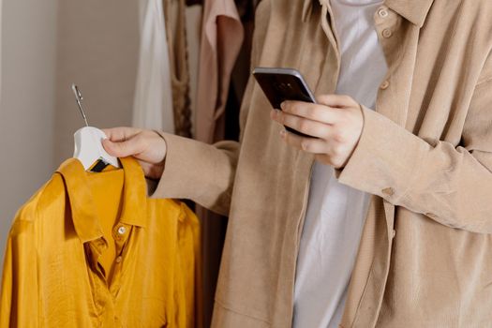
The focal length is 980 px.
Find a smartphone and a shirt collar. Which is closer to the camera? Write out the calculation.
Smartphone: pixel (283, 88), depth: about 146.8 cm
Shirt collar: pixel (87, 202), depth: about 163.2 cm
Depths: 146.8 < 163.2
Closer to the camera: smartphone
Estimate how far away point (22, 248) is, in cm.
154.6
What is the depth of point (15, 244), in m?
1.55
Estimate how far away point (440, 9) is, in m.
1.57
